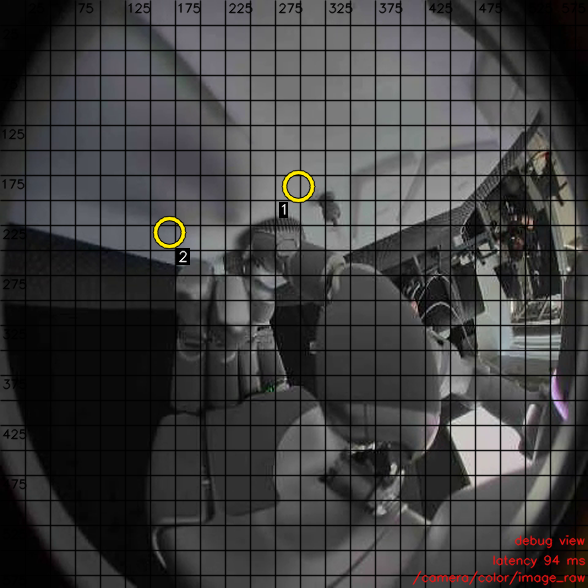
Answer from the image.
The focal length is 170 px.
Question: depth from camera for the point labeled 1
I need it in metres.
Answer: About 0.102 metres.

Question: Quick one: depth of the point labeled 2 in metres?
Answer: About 0.094 metres.

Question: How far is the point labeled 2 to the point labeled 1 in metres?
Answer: About 0.093 metres.

